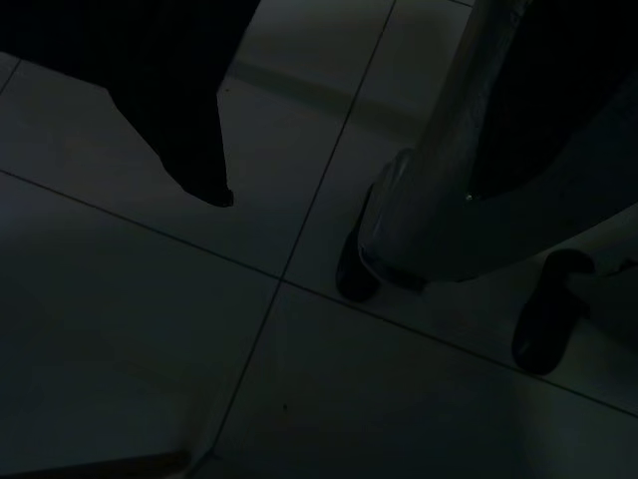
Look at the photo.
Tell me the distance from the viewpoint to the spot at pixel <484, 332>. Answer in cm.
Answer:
54.3
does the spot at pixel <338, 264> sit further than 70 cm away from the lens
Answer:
No
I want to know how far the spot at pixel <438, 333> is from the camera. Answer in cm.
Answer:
54.6
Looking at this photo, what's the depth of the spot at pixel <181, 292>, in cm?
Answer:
56.7
